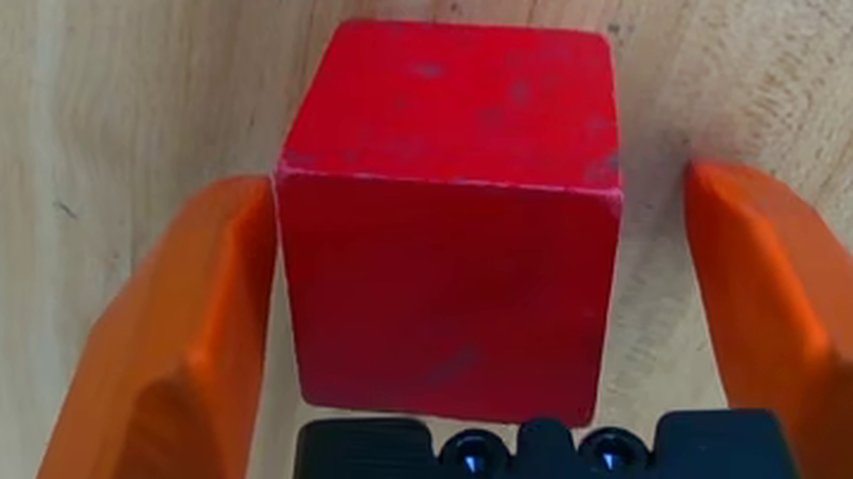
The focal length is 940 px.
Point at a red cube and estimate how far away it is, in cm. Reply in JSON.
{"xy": [449, 219], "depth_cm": 10.4}
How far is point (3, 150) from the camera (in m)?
0.162
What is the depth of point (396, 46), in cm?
12.8
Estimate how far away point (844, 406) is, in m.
0.098
